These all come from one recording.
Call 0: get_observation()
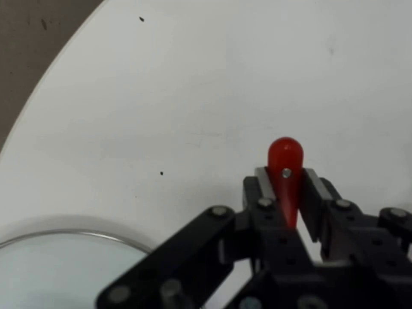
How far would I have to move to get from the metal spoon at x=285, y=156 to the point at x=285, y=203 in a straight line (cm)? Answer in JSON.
{"answer_cm": 2.4}
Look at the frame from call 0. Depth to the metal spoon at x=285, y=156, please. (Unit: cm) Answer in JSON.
{"answer_cm": 15.5}
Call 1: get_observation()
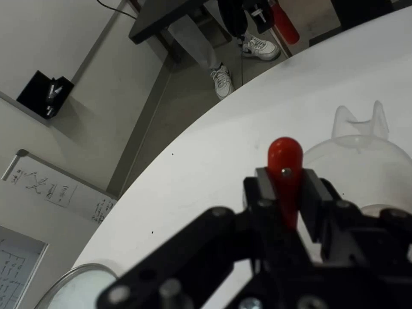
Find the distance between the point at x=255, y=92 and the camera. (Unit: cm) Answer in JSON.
{"answer_cm": 42.8}
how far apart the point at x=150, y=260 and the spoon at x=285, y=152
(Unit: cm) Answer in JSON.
{"answer_cm": 8.9}
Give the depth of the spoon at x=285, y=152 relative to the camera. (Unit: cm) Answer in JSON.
{"answer_cm": 15.7}
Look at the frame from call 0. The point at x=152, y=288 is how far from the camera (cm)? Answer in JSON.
{"answer_cm": 8.6}
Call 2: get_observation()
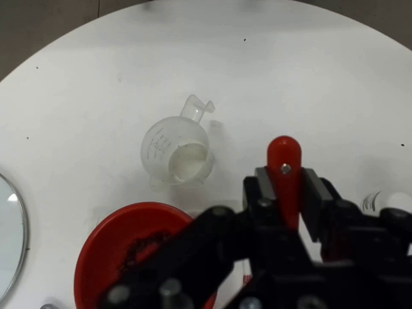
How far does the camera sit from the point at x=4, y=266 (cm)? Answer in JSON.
{"answer_cm": 45.8}
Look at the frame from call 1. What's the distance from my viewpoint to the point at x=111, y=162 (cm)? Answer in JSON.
{"answer_cm": 168.7}
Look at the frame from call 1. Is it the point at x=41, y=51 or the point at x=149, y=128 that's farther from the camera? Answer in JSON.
{"answer": "point at x=149, y=128"}
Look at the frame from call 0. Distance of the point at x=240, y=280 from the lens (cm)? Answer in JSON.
{"answer_cm": 28.6}
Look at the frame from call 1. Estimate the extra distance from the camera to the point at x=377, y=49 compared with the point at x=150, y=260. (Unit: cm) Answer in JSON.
{"answer_cm": 23.5}
